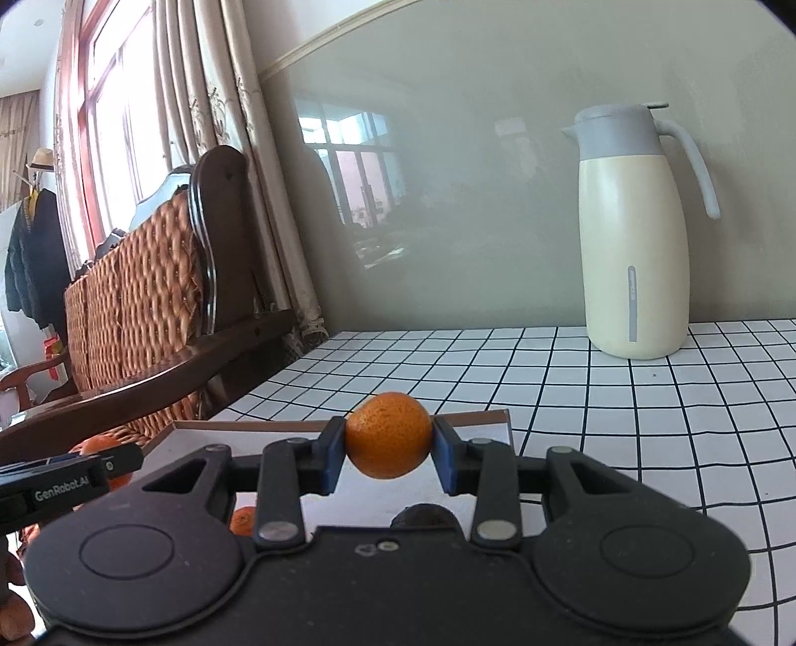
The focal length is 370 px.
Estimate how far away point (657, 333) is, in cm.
31.6
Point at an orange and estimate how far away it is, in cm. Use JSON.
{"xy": [388, 434], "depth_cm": 12.2}
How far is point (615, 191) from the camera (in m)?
0.30
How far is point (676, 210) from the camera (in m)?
0.28
